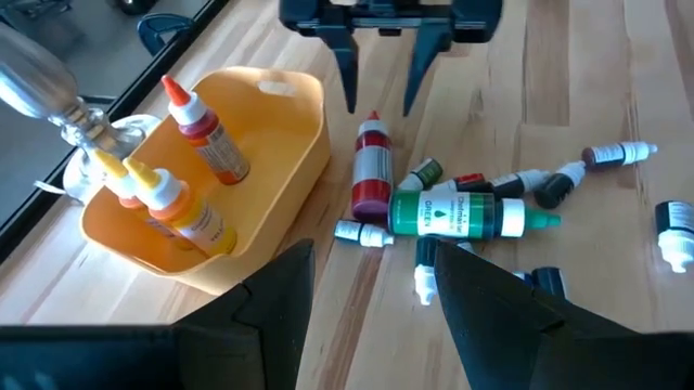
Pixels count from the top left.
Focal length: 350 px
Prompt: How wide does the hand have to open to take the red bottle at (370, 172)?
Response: about 0.034 meters

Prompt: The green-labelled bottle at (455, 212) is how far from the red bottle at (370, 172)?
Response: about 0.079 meters

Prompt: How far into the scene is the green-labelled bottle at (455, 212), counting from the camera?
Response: about 0.262 meters

